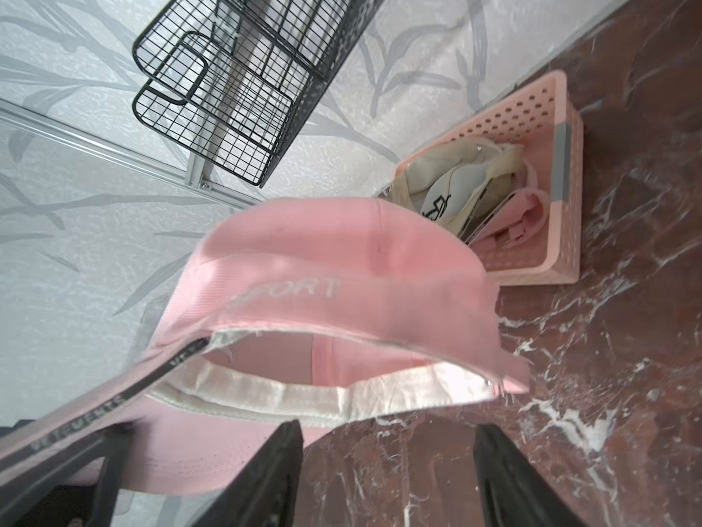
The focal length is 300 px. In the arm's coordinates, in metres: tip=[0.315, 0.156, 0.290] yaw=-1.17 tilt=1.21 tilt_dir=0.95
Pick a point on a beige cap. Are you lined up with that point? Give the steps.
Beige cap: pixel (434, 168)
Where the gripper would land if it went straight down: (665, 429)
Offset right in the image ≈ -0.154 m
Offset up in the image ≈ 0.336 m
Image right, in the arm's axes = (cos(yaw), sin(yaw)) = (cos(-1.17), sin(-1.17)) = (0.390, -0.921)
Image up, in the arm's axes = (-sin(yaw), cos(yaw)) = (0.921, 0.390)
Move = offset right × image right + offset up × image up = -0.154 × (0.390, -0.921) + 0.336 × (0.921, 0.390) = (0.249, 0.273) m
New position = tip + move = (0.315, 0.156) + (0.249, 0.273) = (0.564, 0.429) m
Distance to move = √(0.249² + 0.273²) = 0.369 m
Lined up (within 0.02 m)? 0.369 ≥ 0.02, so no
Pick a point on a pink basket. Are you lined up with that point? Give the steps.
Pink basket: pixel (562, 182)
Where the gripper would land if it went straight down: (665, 429)
Offset right in the image ≈ 0.008 m, after correcting for the viewing angle (in raw pixels, the point is left of the landing spot)
Offset up in the image ≈ 0.195 m
Image right, in the arm's axes = (cos(yaw), sin(yaw)) = (cos(-1.17), sin(-1.17)) = (0.390, -0.921)
Image up, in the arm's axes = (-sin(yaw), cos(yaw)) = (0.921, 0.390)
Move = offset right × image right + offset up × image up = 0.008 × (0.390, -0.921) + 0.195 × (0.921, 0.390) = (0.183, 0.069) m
New position = tip + move = (0.315, 0.156) + (0.183, 0.069) = (0.498, 0.225) m
Distance to move = √(0.183² + 0.069²) = 0.196 m
Lined up (within 0.02 m)? 0.196 ≥ 0.02, so no
